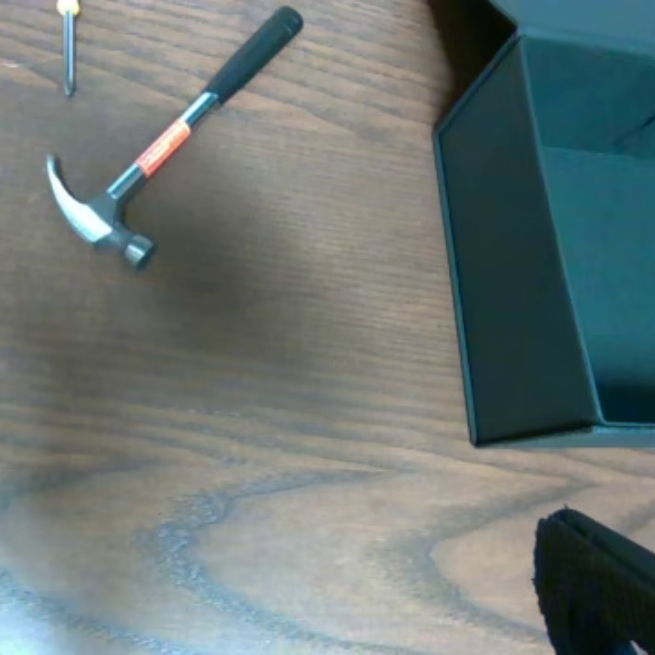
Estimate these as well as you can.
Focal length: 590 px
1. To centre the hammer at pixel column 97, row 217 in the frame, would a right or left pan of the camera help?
Left.
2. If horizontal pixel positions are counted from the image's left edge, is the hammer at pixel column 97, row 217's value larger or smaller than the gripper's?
Smaller.
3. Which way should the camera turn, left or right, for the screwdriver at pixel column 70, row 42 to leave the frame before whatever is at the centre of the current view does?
Right.
